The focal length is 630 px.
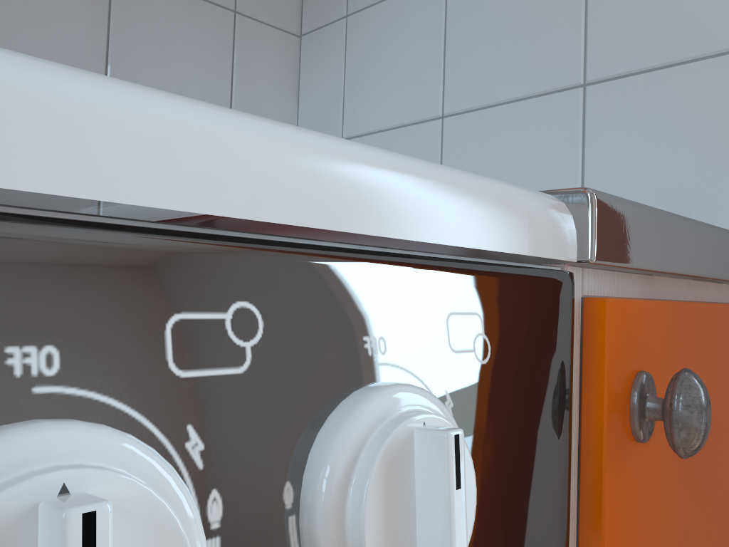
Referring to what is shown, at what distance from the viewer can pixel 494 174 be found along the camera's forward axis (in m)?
0.73

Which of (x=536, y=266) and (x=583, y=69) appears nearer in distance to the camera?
(x=536, y=266)

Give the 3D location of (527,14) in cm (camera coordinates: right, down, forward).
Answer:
(21, -28, 71)

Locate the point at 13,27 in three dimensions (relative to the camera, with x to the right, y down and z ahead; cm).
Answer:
(-39, -28, 73)

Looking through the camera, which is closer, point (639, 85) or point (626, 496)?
point (626, 496)

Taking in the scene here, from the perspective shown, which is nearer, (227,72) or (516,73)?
(516,73)

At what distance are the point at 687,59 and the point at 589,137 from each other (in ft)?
0.36

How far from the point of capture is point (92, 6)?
795 mm

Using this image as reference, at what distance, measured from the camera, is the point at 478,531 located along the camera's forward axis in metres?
0.19

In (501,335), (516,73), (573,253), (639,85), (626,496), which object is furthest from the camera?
(516,73)

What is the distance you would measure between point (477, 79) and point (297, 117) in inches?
13.8

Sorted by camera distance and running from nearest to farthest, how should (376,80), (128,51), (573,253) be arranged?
(573,253), (128,51), (376,80)

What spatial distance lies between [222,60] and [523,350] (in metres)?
0.81

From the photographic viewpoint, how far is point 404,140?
2.76ft

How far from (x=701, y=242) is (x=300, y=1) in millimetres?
830

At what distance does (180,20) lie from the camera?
2.88 ft

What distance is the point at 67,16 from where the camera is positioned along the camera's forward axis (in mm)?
773

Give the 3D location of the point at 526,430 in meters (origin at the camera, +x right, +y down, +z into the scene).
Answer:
(0.06, 0.06, 0.22)

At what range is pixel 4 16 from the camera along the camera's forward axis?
2.38ft

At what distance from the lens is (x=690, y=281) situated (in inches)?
15.1

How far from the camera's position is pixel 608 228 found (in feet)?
0.92

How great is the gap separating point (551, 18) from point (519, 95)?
0.09 meters

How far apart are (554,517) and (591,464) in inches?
2.1
